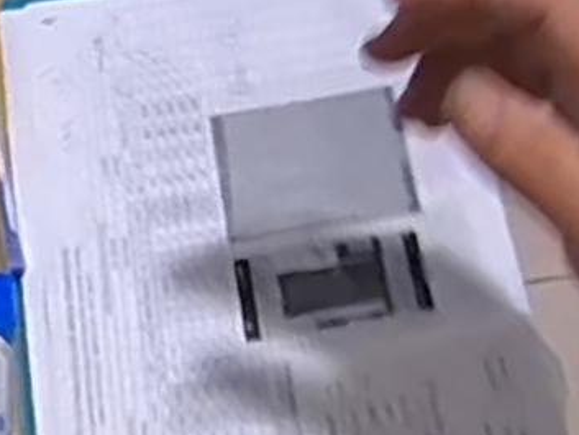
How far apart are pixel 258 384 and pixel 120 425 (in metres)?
0.061

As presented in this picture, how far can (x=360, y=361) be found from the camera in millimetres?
492

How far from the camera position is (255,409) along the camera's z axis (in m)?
0.487

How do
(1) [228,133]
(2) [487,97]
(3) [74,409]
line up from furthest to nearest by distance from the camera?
(1) [228,133], (3) [74,409], (2) [487,97]

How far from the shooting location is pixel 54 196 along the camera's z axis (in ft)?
1.769

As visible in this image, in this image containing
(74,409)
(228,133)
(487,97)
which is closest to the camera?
(487,97)

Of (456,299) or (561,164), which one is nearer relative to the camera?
(561,164)

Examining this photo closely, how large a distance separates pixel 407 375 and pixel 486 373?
0.034m

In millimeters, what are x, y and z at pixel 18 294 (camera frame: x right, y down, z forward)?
(-121, 35, 512)

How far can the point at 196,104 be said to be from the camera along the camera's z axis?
0.565 metres

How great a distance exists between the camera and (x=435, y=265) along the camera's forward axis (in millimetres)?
514

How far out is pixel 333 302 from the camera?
50.8 cm

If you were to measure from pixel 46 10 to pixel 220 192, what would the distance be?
0.466 feet

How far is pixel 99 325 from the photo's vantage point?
0.507 metres

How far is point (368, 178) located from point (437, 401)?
11.3cm

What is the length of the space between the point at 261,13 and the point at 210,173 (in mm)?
97

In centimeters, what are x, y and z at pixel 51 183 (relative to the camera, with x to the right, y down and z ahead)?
(-11.2, -1.6, 54.3)

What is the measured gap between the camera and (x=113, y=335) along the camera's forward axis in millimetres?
504

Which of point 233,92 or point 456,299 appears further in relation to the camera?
point 233,92

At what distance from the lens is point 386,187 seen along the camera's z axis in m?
0.531

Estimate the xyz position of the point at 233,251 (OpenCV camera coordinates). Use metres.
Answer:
(-0.025, 0.016, 0.523)

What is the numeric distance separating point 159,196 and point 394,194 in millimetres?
110

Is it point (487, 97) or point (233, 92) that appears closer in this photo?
point (487, 97)
